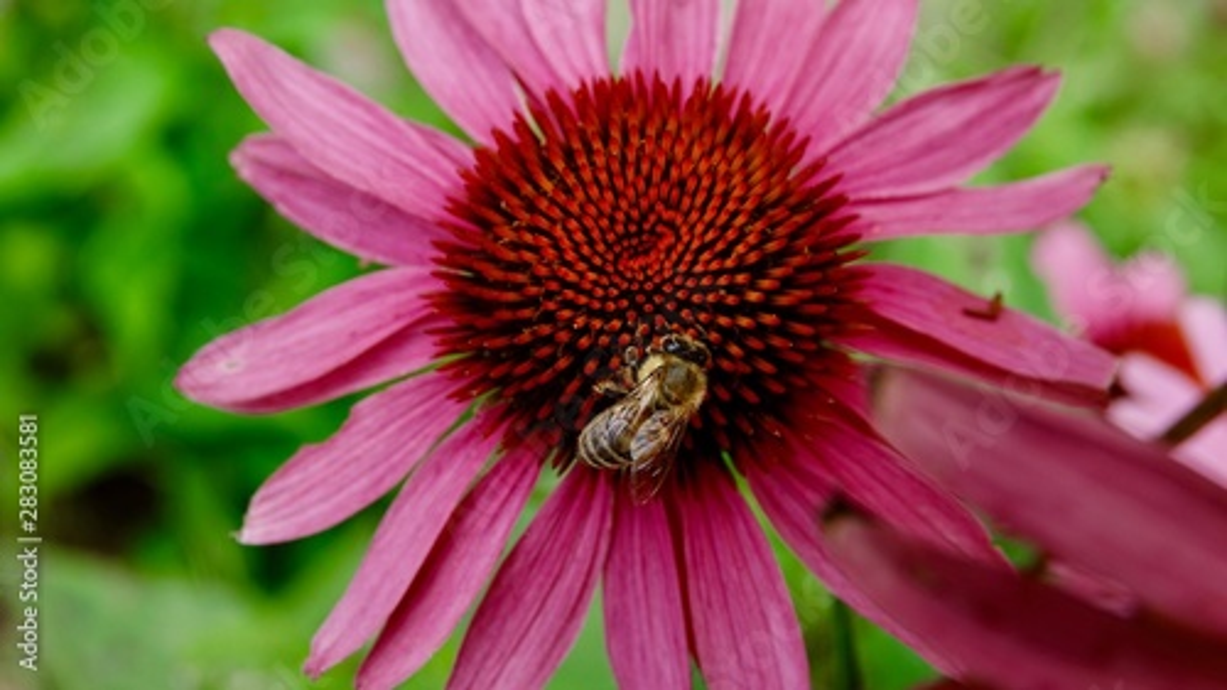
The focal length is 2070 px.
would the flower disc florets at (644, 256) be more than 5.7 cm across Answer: no
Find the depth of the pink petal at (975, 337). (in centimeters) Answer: 18.0 cm
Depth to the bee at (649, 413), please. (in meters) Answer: 0.174 m
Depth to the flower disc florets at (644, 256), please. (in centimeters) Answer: 18.1 cm
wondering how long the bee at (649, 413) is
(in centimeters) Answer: 1.2 cm
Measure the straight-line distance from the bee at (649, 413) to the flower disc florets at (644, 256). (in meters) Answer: 0.015 m
